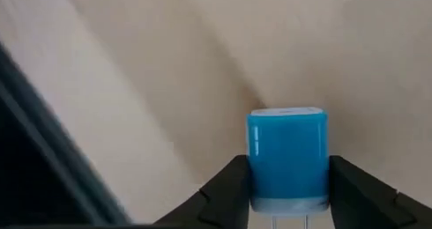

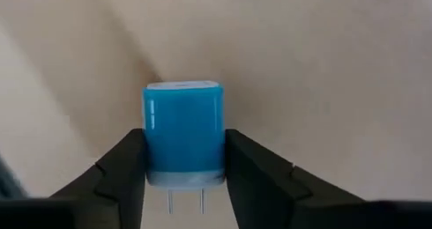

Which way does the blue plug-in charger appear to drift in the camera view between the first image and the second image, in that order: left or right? left
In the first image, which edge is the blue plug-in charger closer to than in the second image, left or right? right
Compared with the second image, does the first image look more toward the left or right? left
